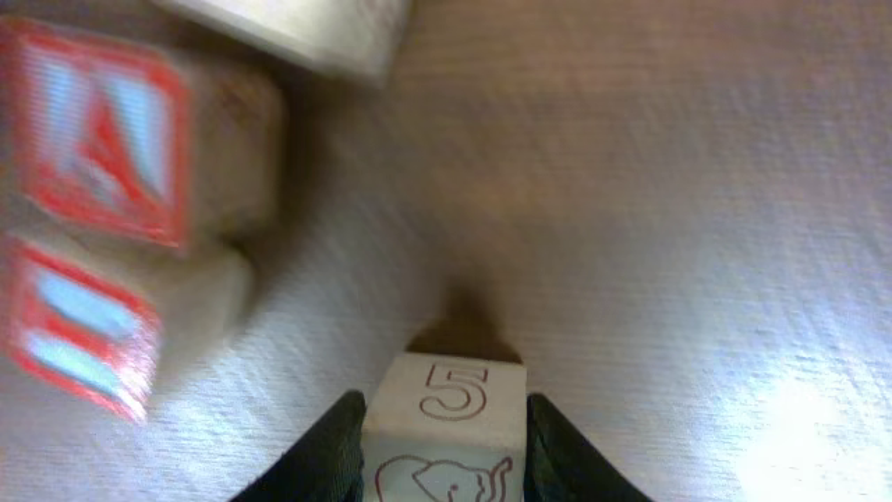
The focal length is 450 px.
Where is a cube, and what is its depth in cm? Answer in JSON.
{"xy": [443, 426], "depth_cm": 7.7}
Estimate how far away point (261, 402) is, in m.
0.123
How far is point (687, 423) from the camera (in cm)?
10.5
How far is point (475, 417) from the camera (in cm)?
8.0
